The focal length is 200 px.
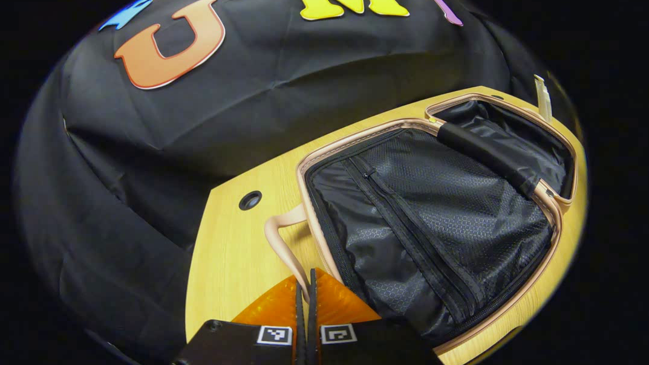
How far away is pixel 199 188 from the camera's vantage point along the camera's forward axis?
0.415 m

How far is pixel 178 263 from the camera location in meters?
0.353

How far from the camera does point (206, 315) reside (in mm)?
150

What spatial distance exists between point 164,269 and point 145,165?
30.4 cm

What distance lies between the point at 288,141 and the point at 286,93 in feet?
0.416

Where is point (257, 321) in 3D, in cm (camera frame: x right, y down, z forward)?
(-3.1, 7.7, 6.6)

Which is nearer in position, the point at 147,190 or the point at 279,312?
the point at 279,312

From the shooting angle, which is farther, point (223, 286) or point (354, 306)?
point (223, 286)

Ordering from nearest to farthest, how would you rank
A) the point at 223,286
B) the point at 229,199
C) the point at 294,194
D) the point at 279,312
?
the point at 279,312 < the point at 223,286 < the point at 294,194 < the point at 229,199

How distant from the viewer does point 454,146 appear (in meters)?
0.217

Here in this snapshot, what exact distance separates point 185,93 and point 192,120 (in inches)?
2.89

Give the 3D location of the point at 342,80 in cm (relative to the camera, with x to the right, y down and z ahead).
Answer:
(4.4, -26.2, 37.5)

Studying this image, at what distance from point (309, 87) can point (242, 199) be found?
0.298 m

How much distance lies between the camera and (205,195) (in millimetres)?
431

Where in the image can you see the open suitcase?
(436, 226)

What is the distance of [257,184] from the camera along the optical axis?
0.367 m

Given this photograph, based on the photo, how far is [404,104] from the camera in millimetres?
462

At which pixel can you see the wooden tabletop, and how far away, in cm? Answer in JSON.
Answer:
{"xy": [231, 257], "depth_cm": 22.9}

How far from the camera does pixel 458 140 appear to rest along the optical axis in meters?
0.209
